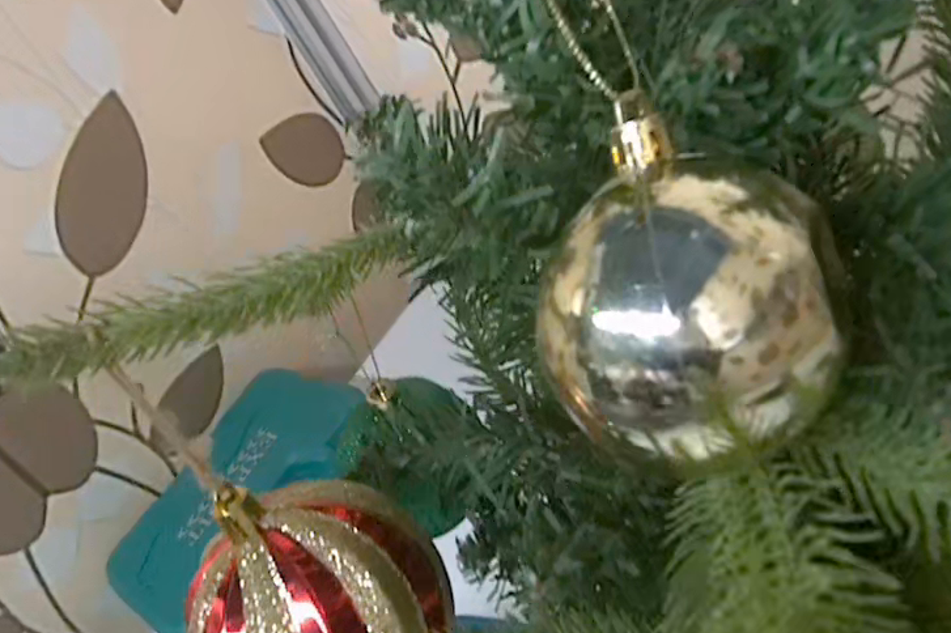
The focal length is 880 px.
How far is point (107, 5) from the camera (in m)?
0.779
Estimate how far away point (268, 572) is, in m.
0.225
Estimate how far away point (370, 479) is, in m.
0.277
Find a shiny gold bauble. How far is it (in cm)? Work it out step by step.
Position in the image: (691, 336)
Endpoints: (552, 265), (845, 359)
Span in pixels = √((845 - 552)² + (359 - 265)²) = 308 px
Physical span ≈ 5.5 cm
Depth = focal length × physical span / span in pixels = 880 × 5.5 / 308 = 15.7 cm
